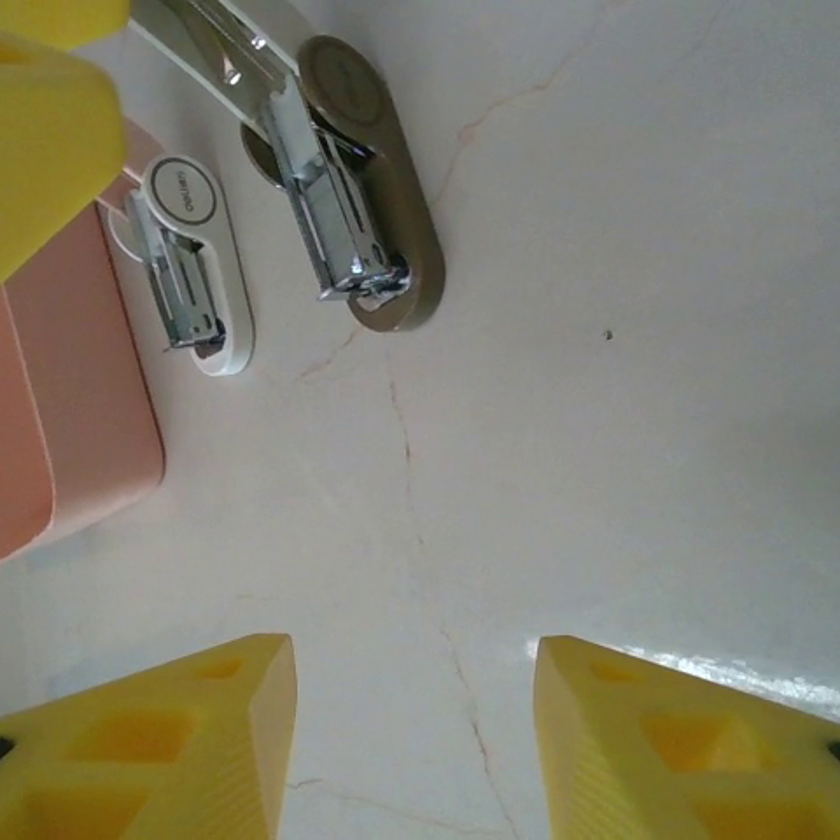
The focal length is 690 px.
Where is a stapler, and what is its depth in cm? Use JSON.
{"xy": [310, 100], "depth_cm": 14.8}
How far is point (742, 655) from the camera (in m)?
0.125
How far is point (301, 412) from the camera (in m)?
0.203
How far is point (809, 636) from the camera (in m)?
0.117
